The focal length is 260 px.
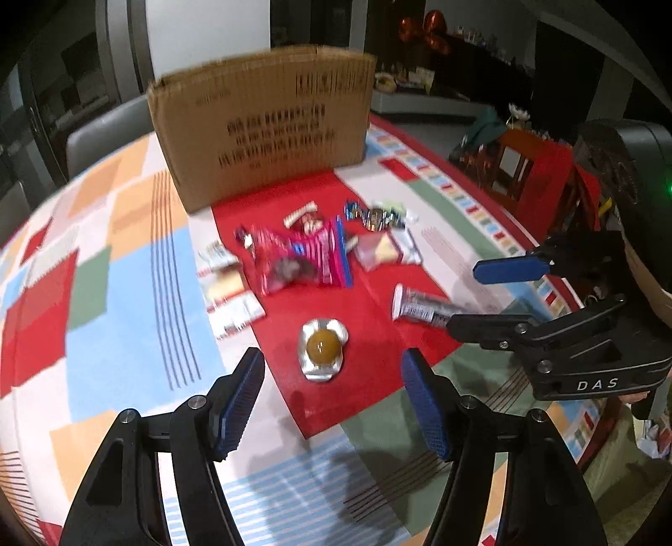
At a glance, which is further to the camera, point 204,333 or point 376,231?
point 376,231

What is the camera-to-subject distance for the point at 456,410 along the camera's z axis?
0.072 m

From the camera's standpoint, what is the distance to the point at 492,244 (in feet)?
0.832

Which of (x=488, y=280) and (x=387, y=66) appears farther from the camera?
(x=387, y=66)

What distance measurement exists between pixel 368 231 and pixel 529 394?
218mm

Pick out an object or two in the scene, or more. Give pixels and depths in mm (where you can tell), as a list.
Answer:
- round foil-packed yolk snack (323,349): 170 mm
- pink bag (302,259): 191 mm
- long clear-and-white bar wrapper (421,309)
- brown cardboard box (261,122): 209 mm

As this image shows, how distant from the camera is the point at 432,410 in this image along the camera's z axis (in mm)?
77

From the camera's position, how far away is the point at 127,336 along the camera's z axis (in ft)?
0.568

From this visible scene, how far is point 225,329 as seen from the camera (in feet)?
0.601

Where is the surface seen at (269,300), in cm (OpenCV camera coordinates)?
(-5.0, 1.2, 20.2)

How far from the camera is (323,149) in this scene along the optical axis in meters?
0.273

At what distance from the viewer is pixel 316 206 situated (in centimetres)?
24.6

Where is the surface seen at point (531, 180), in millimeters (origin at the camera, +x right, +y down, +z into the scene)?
(462, -243, 431)

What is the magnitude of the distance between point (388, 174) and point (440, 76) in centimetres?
284.4

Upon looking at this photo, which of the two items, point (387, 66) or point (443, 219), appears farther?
point (387, 66)

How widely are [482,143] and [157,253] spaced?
0.616m

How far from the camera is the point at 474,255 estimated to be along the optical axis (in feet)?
0.793

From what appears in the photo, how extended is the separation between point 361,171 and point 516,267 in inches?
9.17
